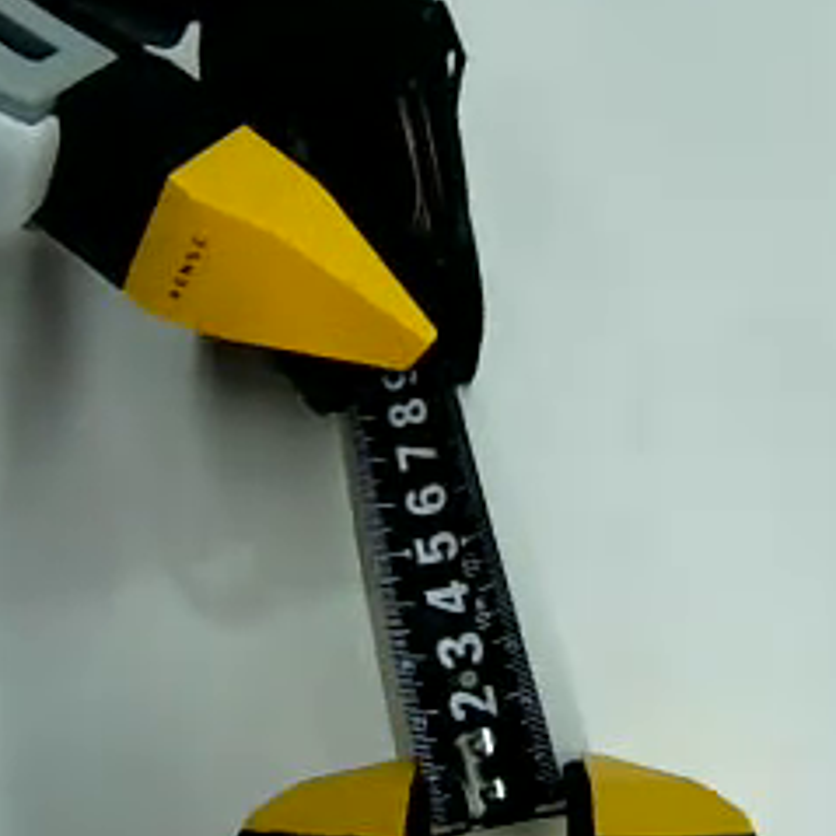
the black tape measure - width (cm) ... 2.2
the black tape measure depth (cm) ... 10.9
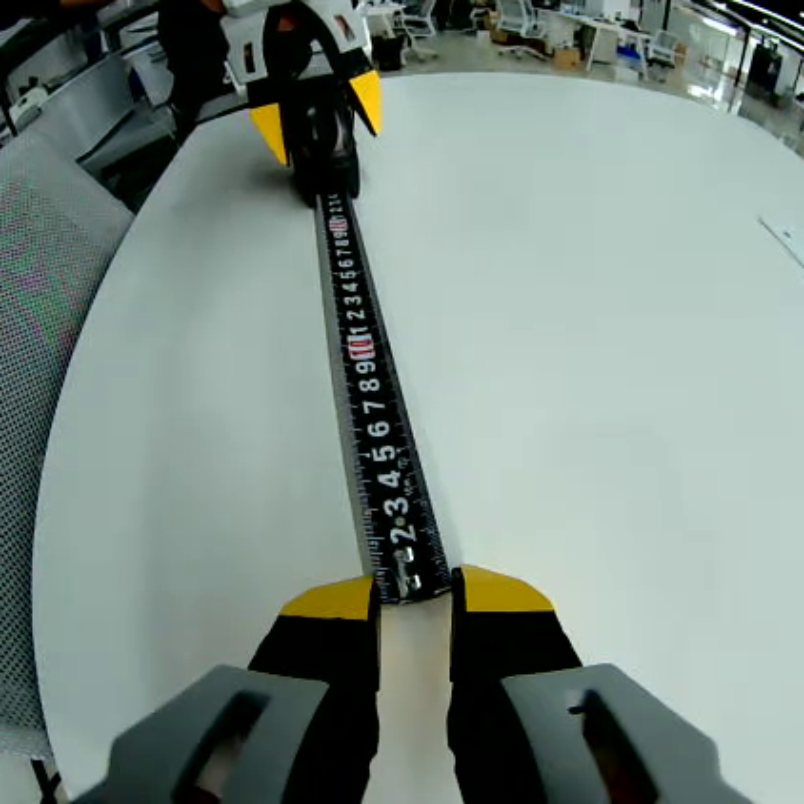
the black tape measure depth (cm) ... 11.3
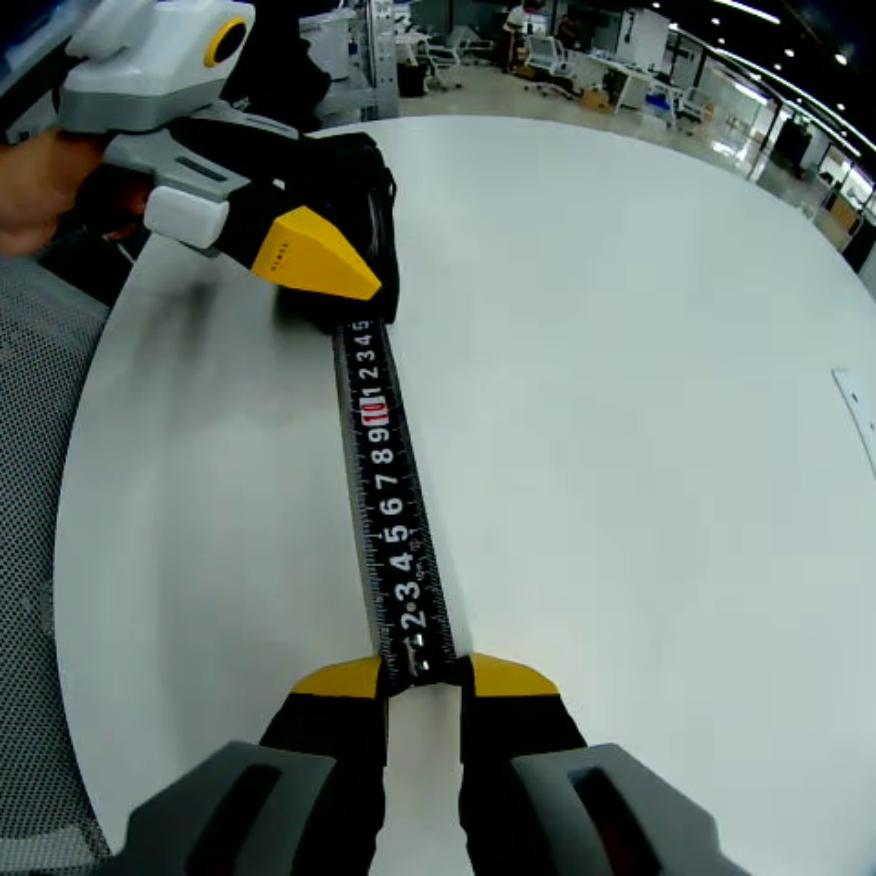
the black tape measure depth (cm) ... 11.7
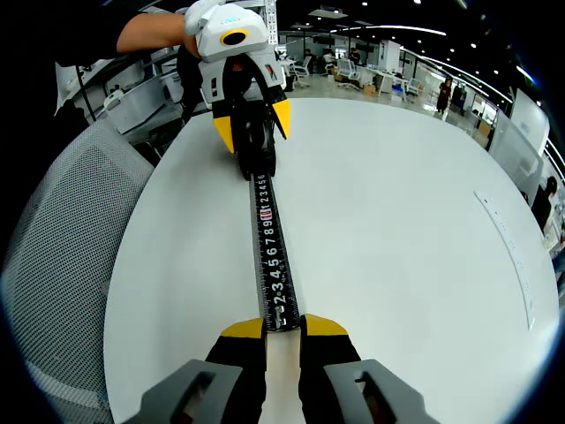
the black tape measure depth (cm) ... 10.9
